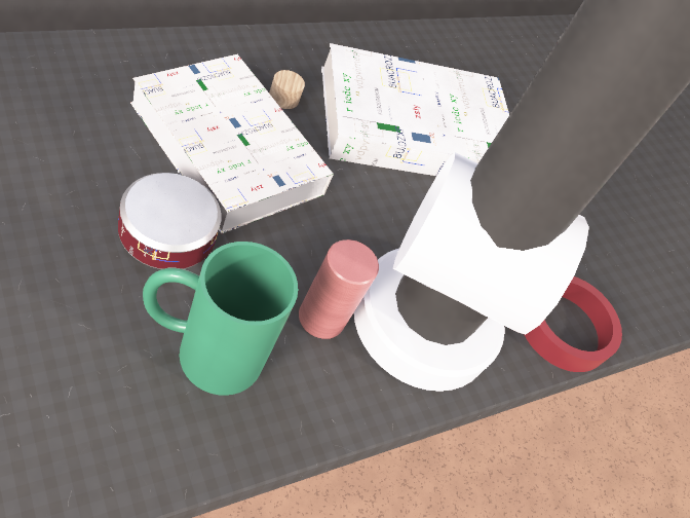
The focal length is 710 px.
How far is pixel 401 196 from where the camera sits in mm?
739

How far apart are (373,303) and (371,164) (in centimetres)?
20.0

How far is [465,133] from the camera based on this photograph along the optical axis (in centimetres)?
77.6

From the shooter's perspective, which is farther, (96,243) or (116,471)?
(96,243)

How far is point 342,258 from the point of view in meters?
0.551

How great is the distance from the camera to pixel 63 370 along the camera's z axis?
522 millimetres

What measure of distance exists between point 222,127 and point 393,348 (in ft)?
0.869

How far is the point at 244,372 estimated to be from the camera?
527mm

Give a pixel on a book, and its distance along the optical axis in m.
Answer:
(407, 111), 0.766 m

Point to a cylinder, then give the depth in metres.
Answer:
(338, 288), 0.550 metres

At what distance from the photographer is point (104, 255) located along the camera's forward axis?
58.9 centimetres

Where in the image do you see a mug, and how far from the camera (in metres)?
[219, 336], 0.484 metres

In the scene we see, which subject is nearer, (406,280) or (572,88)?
(572,88)

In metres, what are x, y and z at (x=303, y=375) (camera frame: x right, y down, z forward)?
(-0.034, 0.096, 0.584)

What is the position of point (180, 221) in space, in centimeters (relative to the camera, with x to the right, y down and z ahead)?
(-13.8, -3.1, 59.0)

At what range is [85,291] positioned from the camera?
1.853 ft

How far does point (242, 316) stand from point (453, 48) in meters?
0.518

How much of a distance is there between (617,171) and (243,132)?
0.471 metres

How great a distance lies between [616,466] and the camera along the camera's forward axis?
176.9cm

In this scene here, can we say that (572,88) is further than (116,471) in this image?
No
